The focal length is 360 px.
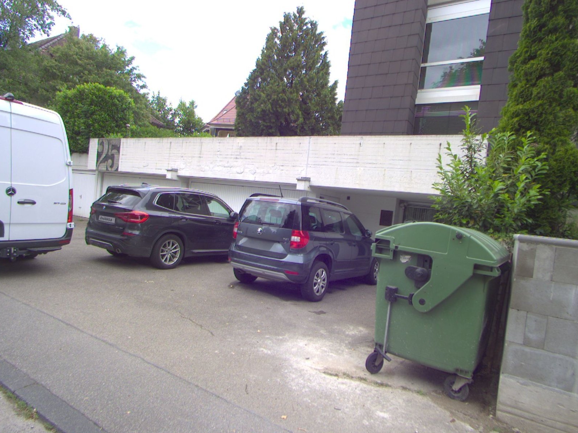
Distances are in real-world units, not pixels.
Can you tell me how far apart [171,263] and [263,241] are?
2.47m

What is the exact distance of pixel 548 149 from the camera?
167 inches

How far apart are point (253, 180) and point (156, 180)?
5328mm

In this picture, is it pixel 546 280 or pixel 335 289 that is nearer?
pixel 546 280

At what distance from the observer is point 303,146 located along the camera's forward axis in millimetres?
10076

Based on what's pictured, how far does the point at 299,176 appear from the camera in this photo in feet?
33.1

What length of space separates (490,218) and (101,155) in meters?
15.3

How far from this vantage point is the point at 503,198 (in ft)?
12.7

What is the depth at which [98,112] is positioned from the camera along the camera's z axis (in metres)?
15.6

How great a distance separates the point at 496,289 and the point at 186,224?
19.5ft

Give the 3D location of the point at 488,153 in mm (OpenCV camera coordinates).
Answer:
(2502, -757, 4482)

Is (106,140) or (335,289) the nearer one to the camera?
(335,289)

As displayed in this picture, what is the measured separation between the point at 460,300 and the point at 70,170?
6.20m

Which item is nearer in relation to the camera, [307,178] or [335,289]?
[335,289]

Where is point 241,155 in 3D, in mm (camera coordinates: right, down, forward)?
(-1485, -1830, 11231)

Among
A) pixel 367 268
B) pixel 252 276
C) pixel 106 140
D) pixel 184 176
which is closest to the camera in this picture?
pixel 252 276

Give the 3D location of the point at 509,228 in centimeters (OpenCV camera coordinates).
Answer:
(251, 13, 403)

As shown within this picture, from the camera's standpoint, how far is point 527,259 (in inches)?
107

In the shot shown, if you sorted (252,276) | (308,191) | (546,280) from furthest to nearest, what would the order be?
1. (308,191)
2. (252,276)
3. (546,280)

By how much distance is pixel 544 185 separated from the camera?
13.8 feet

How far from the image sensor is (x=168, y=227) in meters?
7.12

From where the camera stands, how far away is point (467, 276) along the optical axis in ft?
9.24

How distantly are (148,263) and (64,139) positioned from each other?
9.53 feet
